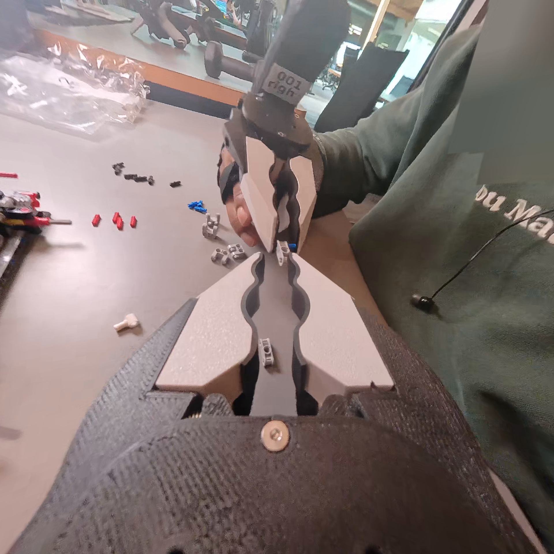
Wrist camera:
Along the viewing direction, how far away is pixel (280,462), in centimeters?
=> 4.6 centimeters
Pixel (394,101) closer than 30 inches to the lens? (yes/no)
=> yes
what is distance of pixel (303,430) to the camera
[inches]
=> 2.0 inches
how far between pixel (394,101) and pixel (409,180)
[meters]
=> 0.177 meters
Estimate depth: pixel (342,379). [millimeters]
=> 66 millimeters
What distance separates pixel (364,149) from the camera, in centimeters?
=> 39.0 centimeters
